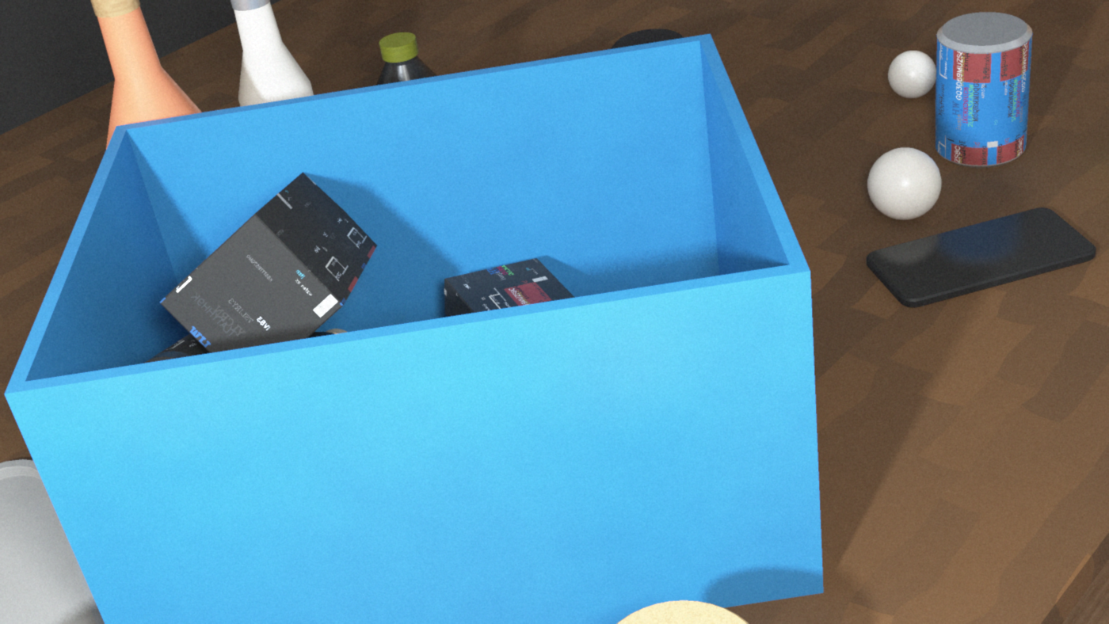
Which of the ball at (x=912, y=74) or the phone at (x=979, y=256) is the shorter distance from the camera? phone
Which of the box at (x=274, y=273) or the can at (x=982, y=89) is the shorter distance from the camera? box
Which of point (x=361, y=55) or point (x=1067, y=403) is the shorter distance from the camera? point (x=1067, y=403)
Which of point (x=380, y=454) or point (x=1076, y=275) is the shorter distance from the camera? point (x=380, y=454)
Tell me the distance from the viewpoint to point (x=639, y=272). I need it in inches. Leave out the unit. 40.8
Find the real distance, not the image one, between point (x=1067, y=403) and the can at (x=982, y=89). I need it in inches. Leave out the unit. 12.7
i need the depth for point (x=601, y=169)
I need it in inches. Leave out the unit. 38.9
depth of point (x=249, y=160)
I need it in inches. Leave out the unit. 38.0
